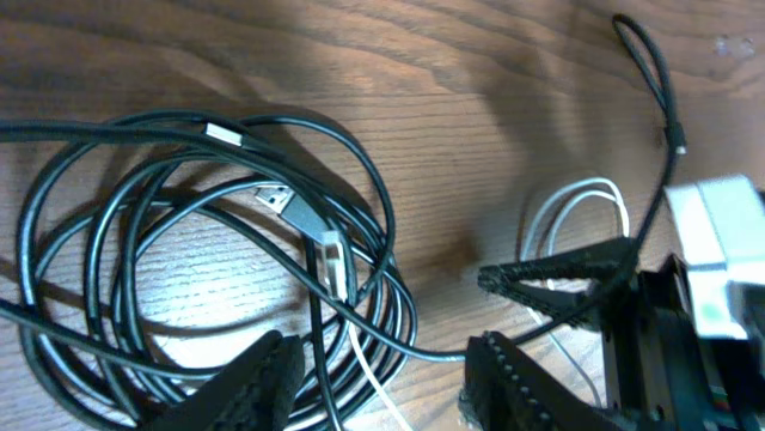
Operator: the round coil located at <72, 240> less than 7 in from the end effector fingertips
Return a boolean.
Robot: true
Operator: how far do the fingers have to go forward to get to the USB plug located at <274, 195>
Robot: around 7.8 cm
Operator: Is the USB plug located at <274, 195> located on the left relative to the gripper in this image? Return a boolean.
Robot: true
